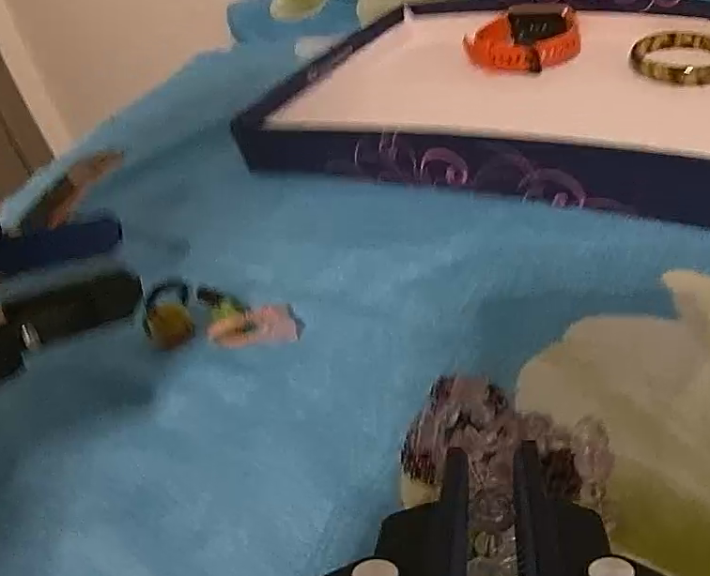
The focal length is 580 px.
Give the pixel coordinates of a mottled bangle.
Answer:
(681, 58)

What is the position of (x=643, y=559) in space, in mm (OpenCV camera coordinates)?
(64, 63, 110)

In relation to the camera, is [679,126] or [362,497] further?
[679,126]

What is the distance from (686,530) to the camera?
0.11 meters

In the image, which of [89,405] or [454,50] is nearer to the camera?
[89,405]

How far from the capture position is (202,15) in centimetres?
70.1

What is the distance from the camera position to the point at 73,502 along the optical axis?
191mm

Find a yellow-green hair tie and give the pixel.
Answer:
(167,320)

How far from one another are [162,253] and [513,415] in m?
0.21

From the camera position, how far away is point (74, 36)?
37.93 inches

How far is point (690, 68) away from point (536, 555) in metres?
0.27

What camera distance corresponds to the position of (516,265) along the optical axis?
0.20 meters

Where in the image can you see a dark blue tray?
(538, 174)

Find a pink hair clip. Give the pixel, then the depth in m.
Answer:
(254, 325), 0.223 m

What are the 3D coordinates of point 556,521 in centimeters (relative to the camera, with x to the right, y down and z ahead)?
(3.1, 3.7, 8.2)

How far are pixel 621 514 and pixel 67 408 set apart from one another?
22.5 centimetres

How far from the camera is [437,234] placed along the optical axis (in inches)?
8.93

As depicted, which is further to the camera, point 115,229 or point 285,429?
point 115,229

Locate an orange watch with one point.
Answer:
(523, 40)

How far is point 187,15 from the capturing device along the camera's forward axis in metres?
0.72

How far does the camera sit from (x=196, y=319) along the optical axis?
9.55 inches

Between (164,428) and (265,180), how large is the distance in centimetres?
15.9
